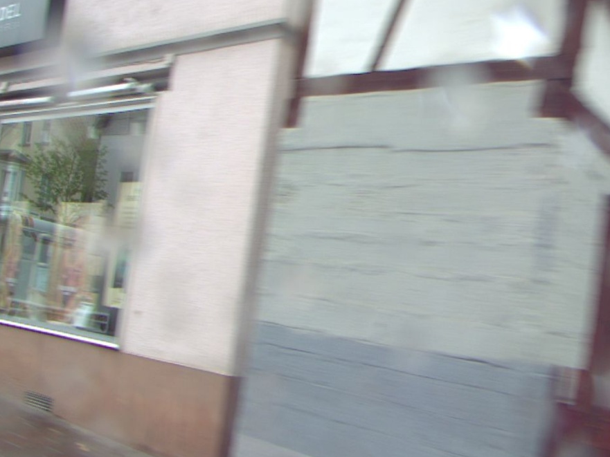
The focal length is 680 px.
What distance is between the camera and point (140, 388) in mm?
6090

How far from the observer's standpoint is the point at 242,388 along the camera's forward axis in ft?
17.9

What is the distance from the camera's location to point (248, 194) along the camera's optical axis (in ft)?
18.7

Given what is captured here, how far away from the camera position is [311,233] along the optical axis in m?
4.80

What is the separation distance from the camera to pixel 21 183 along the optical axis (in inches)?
399

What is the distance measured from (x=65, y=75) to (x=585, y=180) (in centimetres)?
582

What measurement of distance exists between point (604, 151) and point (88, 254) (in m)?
5.80

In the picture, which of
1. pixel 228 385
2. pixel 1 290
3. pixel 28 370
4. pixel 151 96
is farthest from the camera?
pixel 1 290

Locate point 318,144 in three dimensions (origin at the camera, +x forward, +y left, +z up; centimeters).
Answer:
(491, -12, 56)

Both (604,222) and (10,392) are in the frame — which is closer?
(604,222)

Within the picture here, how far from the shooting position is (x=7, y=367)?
25.2 feet

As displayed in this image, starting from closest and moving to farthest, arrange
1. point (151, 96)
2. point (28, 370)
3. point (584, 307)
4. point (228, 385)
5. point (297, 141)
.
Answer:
point (584, 307)
point (297, 141)
point (228, 385)
point (151, 96)
point (28, 370)

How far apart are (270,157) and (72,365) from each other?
112 inches

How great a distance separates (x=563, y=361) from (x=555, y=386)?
6.9 inches

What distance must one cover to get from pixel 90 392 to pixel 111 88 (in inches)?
110

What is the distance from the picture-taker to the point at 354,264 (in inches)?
178

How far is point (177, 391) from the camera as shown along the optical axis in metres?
5.75

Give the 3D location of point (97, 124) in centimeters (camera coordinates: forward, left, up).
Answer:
(747, 199, 96)

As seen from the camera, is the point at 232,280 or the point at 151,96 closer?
the point at 232,280

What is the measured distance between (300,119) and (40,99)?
13.7 ft

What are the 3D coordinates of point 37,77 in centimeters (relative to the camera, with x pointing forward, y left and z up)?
(830, 278, 152)

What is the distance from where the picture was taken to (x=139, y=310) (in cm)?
635
